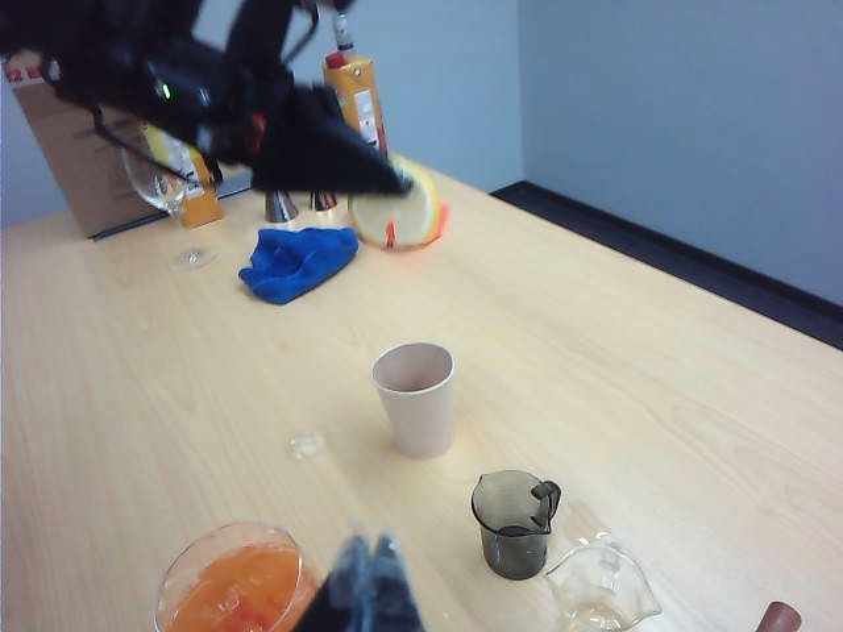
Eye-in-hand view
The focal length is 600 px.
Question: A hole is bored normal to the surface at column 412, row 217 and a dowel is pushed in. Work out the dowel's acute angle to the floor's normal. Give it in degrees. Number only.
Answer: 77

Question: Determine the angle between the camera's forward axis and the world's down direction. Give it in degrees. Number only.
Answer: 56

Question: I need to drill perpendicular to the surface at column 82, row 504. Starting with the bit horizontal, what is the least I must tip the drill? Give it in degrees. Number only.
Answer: 90

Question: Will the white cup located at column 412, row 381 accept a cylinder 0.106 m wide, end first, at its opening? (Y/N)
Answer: N.

